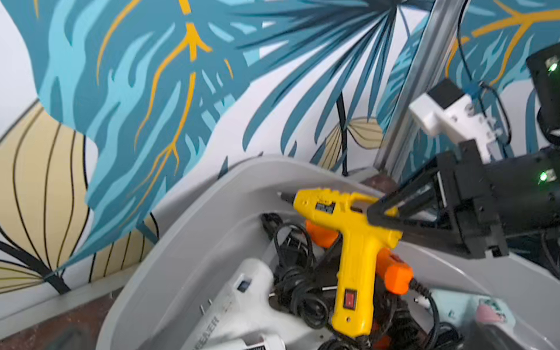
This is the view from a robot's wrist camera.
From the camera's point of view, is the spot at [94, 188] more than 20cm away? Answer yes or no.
Yes.

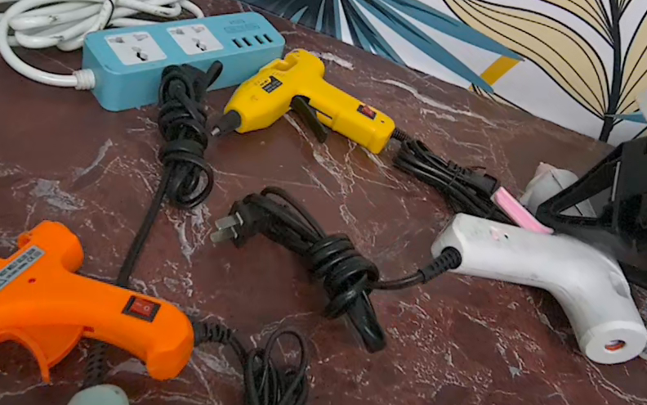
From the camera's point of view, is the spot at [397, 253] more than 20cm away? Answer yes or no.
Yes.

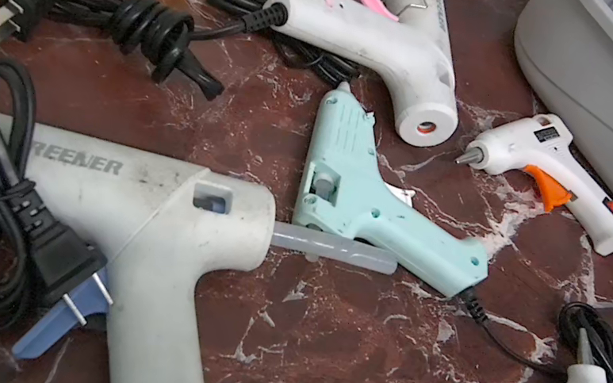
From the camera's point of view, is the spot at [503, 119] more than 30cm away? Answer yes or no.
Yes.

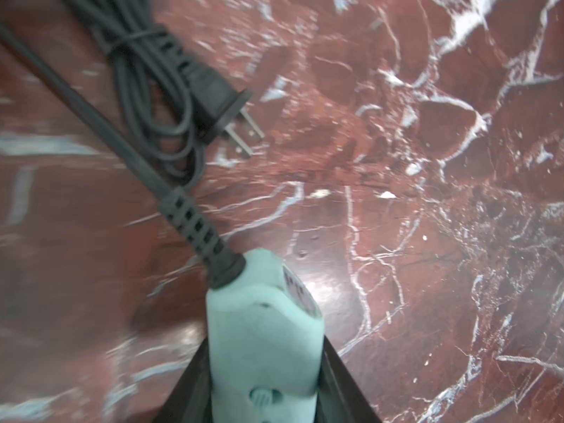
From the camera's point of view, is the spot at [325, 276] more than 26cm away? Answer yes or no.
No.

